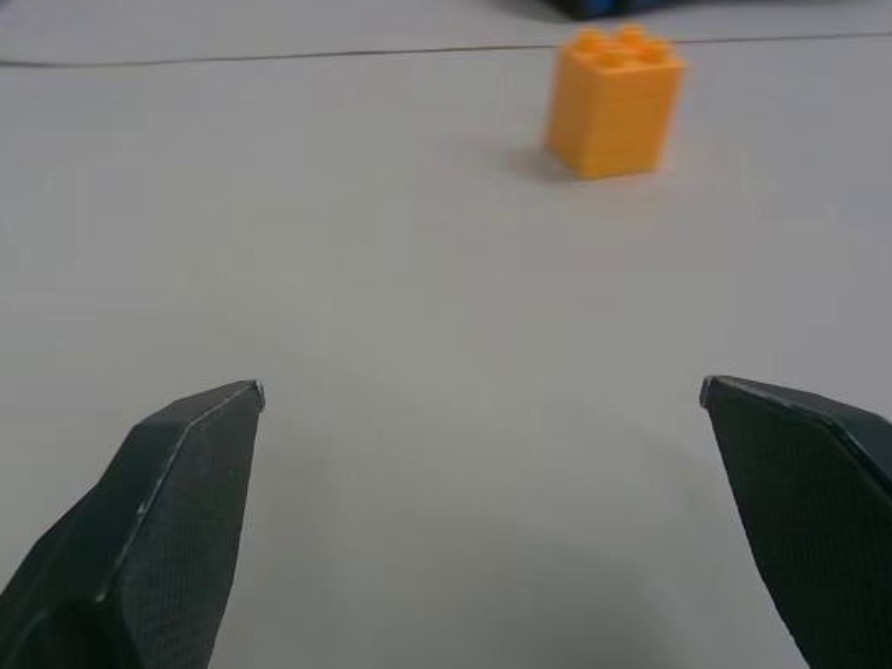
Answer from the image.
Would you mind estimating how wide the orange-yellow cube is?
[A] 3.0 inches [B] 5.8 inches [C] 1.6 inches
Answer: [C] 1.6 inches
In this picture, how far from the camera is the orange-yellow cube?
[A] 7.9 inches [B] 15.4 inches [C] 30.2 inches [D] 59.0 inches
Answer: [A] 7.9 inches
